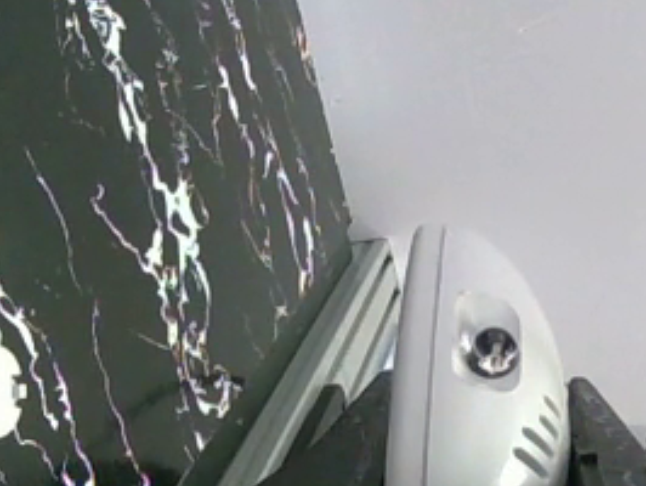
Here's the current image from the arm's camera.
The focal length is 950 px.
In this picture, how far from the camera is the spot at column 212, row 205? I'd say 47.0 centimeters.
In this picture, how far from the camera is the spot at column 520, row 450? I'd say 9.1 centimeters.
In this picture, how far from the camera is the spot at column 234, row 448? I'd say 45.5 centimeters.
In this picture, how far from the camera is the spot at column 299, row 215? I'd say 58.9 centimeters.
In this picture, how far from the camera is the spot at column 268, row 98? I'd say 56.4 centimeters.
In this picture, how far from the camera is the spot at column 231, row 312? I'd say 47.3 centimeters.
